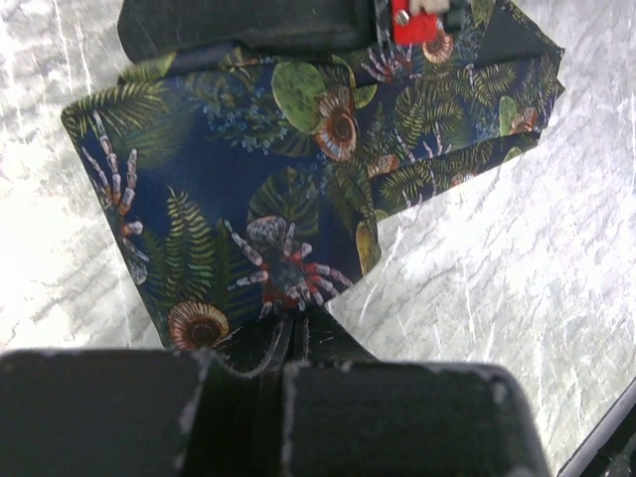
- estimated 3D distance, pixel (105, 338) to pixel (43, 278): 2.7 centimeters
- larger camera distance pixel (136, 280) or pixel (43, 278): pixel (43, 278)
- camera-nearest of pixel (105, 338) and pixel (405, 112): pixel (105, 338)
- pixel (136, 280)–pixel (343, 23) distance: 8.0 centimeters
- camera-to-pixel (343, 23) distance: 9.0 centimeters
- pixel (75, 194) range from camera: 12.1 centimeters
